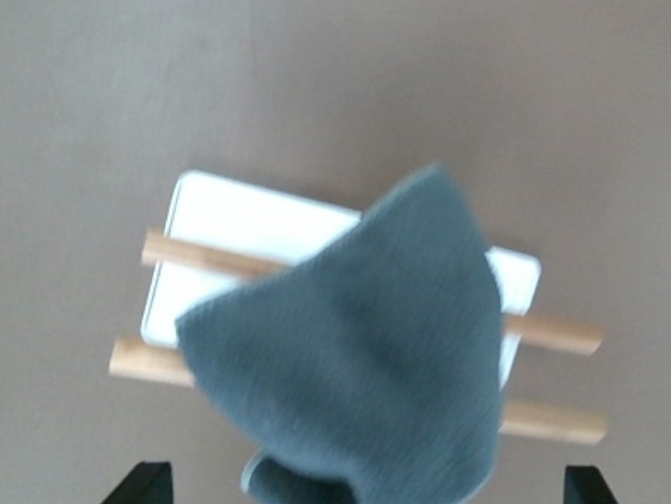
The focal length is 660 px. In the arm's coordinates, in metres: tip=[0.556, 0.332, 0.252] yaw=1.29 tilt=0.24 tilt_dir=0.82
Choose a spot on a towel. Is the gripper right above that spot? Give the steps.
Towel: at (352, 363)
Going straight down, the gripper lands at: (339, 363)
Offset right in the image ≈ 0.004 m
Offset up in the image ≈ -0.001 m
Image right, in the arm's axes = (cos(yaw), sin(yaw)) = (cos(1.29), sin(1.29)) = (0.277, 0.961)
Image up, in the arm's axes = (-sin(yaw), cos(yaw)) = (-0.961, 0.277)
Move = offset right · image right + offset up · image up = 0.004 · (0.277, 0.961) + (-0.001) · (-0.961, 0.277) = (0.002, 0.004) m
Target = tip + move = (0.556, 0.332) + (0.002, 0.004) = (0.558, 0.336) m
Length of the move = √(0.002² + 0.004²) = 0.004 m
Lined up (within 0.02 m)? 0.004 < 0.02, so yes
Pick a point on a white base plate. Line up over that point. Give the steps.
White base plate: at (215, 210)
Going straight down, the gripper lands at: (339, 363)
Offset right in the image ≈ -0.052 m
Offset up in the image ≈ 0.028 m
Image right, in the arm's axes = (cos(yaw), sin(yaw)) = (cos(1.29), sin(1.29)) = (0.277, 0.961)
Image up, in the arm's axes = (-sin(yaw), cos(yaw)) = (-0.961, 0.277)
Move = offset right · image right + offset up · image up = -0.052 · (0.277, 0.961) + 0.028 · (-0.961, 0.277) = (-0.041, -0.042) m
Target = tip + move = (0.556, 0.332) + (-0.041, -0.042) = (0.515, 0.290) m
Length of the move = √((-0.041)² + (-0.042)²) = 0.059 m
Lined up before moving (within 0.02 m)? 0.059 ≥ 0.02, so no
